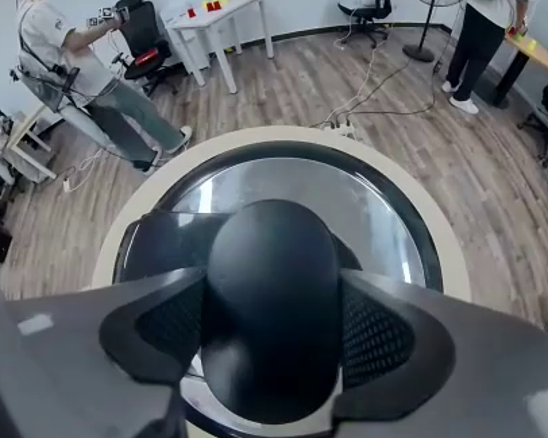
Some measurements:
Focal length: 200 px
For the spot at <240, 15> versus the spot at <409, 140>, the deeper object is the spot at <240, 15>.
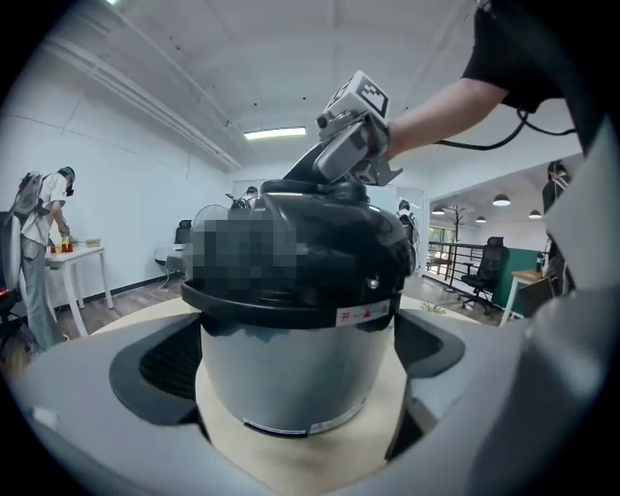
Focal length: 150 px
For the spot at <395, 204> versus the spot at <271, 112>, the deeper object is the spot at <395, 204>.
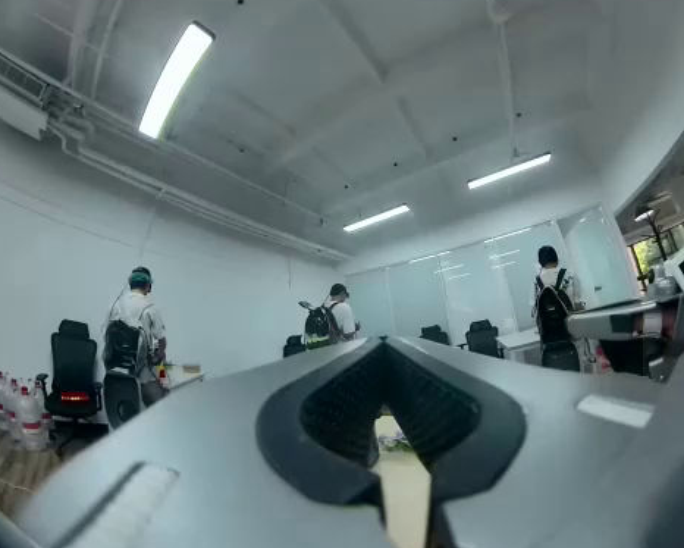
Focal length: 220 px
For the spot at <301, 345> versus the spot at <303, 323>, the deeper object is the spot at <303, 323>.
